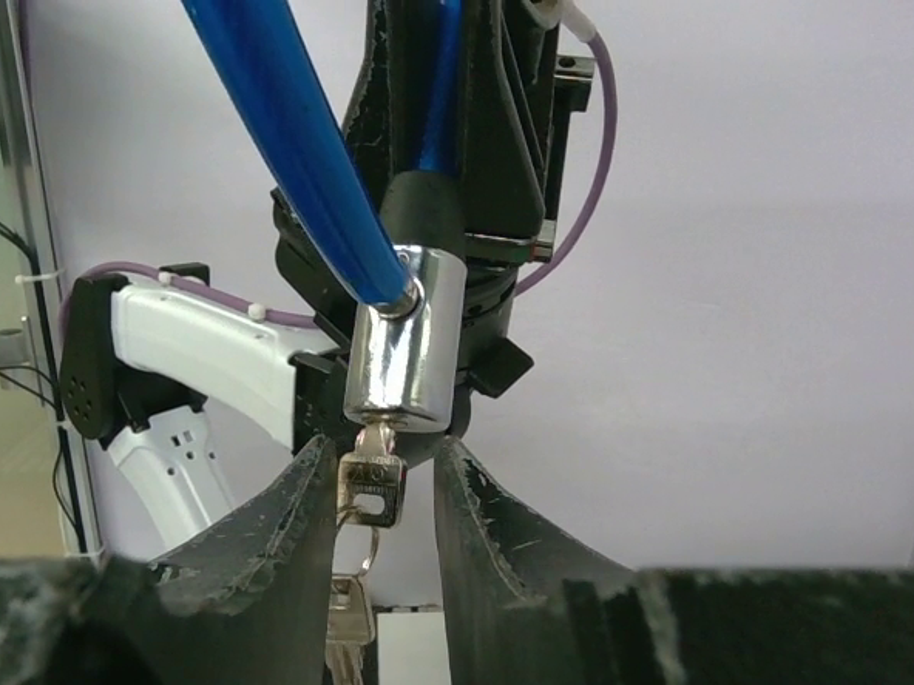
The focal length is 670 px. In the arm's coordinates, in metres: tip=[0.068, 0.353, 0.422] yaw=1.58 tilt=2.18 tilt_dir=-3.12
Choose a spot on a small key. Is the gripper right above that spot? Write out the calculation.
Small key: pixel (374, 469)
Spot straight below the gripper: (383, 450)
Error right in the picture ≈ -0.001 m
Error up in the picture ≈ -0.011 m
Picture right, in the arm's axes = (cos(yaw), sin(yaw)) = (cos(1.58), sin(1.58)) = (-0.009, 1.000)
Picture up, in the arm's axes = (-sin(yaw), cos(yaw)) = (-1.000, -0.009)
Move = error right * picture right + error up * picture up = -0.001 * (-0.009, 1.000) + (-0.011) * (-1.000, -0.009) = (0.011, -0.001) m
New position = tip + move = (0.068, 0.353) + (0.011, -0.001) = (0.079, 0.352) m
Distance to move = sqrt(0.011^2 + (-0.001)^2) = 0.011 m
Lined up (within 0.02 m)? 0.011 < 0.02, so yes
